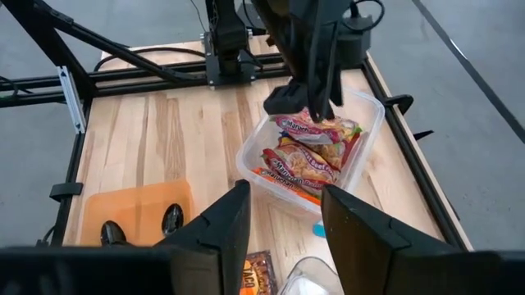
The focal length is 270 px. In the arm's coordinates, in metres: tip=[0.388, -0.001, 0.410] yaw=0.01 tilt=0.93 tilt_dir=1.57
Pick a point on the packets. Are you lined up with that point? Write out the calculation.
Packets: at (316, 130)
Going straight down, the gripper lands at: (264, 291)
Offset right in the image ≈ 0.091 m
Offset up in the image ≈ 0.252 m
Image right, in the arm's axes = (cos(yaw), sin(yaw)) = (cos(0.01), sin(0.01)) = (1.000, 0.010)
Image up, in the arm's axes = (-sin(yaw), cos(yaw)) = (-0.010, 1.000)
Move = offset right * image right + offset up * image up = 0.091 * (1.000, 0.010) + 0.252 * (-0.010, 1.000) = (0.088, 0.253) m
Target = tip + move = (0.388, -0.001) + (0.088, 0.253) = (0.476, 0.252) m
Distance to move = sqrt(0.088^2 + 0.253^2) = 0.268 m
Lined up (within 0.02 m)? 0.268 >= 0.02, so no
